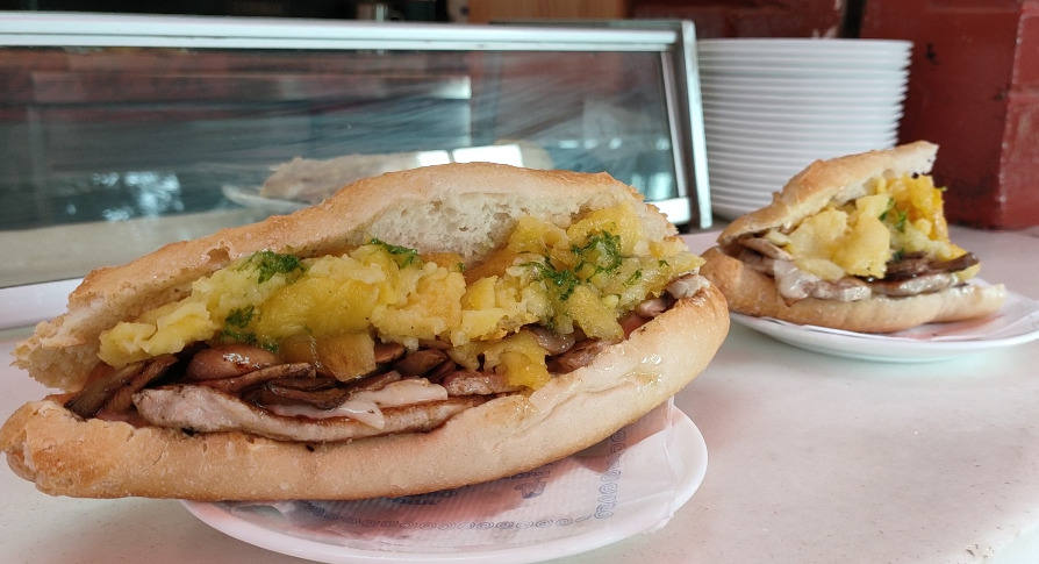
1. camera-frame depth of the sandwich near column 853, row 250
roughly 63.2 cm
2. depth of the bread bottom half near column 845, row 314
roughly 62.0 cm
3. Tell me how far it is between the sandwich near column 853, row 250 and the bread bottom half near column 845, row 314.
roughly 3.7 cm
